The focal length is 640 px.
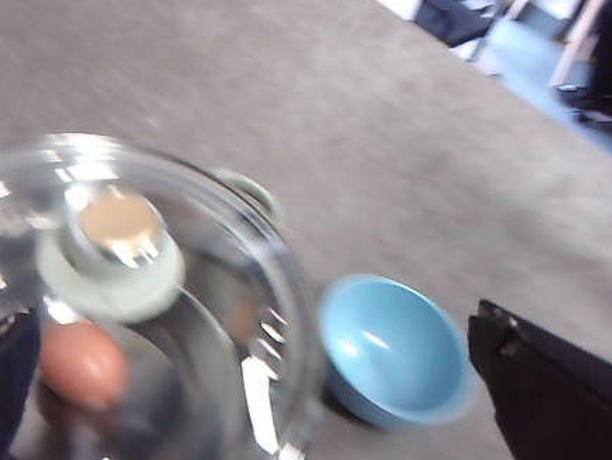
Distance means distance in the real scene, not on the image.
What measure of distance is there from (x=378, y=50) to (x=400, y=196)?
1.026ft

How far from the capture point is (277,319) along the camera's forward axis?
0.390 meters

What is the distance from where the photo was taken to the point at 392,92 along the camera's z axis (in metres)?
0.862

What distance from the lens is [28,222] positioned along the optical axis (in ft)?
1.283

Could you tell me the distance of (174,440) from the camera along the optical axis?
1.334ft

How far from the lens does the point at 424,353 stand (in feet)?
1.720

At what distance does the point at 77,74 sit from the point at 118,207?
16.55 inches

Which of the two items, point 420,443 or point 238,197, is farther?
point 420,443

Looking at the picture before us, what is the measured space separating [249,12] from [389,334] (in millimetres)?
546

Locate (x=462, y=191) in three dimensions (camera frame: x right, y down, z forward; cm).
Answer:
(18.0, -4.5, 75.4)

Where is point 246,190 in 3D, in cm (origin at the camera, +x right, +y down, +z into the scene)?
(-4.3, -2.9, 46.5)

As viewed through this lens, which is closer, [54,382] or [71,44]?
[54,382]

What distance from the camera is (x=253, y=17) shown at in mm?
880

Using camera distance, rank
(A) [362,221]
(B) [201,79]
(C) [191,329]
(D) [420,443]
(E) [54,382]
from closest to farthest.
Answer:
(E) [54,382] → (C) [191,329] → (D) [420,443] → (A) [362,221] → (B) [201,79]

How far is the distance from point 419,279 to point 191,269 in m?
0.266

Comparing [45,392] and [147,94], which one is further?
[147,94]

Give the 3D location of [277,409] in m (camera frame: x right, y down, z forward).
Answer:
(-0.015, 0.095, 0.344)

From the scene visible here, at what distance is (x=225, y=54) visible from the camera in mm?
793

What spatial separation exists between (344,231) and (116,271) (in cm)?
36.8

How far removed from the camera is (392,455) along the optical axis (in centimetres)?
49.3

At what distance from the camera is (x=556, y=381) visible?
0.107 meters

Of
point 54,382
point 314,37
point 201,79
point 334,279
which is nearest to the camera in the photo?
point 54,382

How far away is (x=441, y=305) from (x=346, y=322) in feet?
0.418
